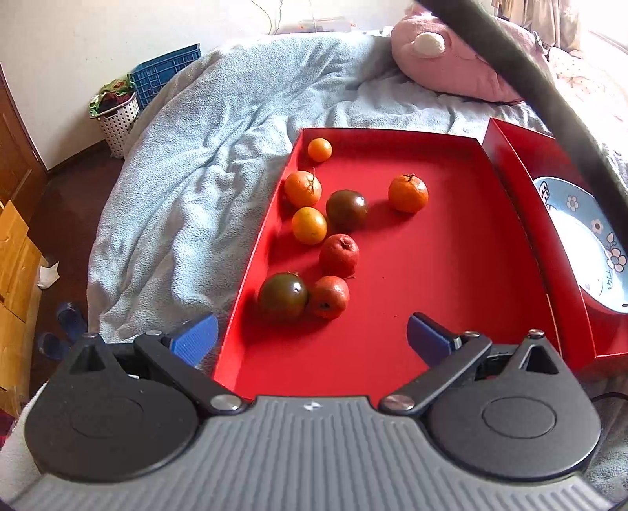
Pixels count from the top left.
1. Let me know the depth of the spot at (331, 432).
(1) 5.1 cm (2) 3.0 cm
1
2. How much distance separates the camera from the spot at (556, 237)?
(1) 37.3 cm (2) 18.1 cm
2
3. In this image, which is closer: the spot at (117, 299) or the spot at (141, 73)?
(1) the spot at (141, 73) (2) the spot at (117, 299)
2
4. Report the depth value at the spot at (198, 106).
(1) 42.1 cm (2) 20.7 cm
1
5. Range to the spot at (197, 157)?
(1) 24.8 cm (2) 42.5 cm (3) 73.0 cm
2
